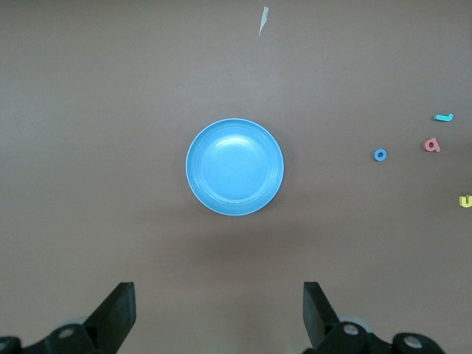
The blue plate at 234,160 appears at a camera distance of 58.8 cm.
The estimated width of the blue plate at 234,160 is 19.5 cm.
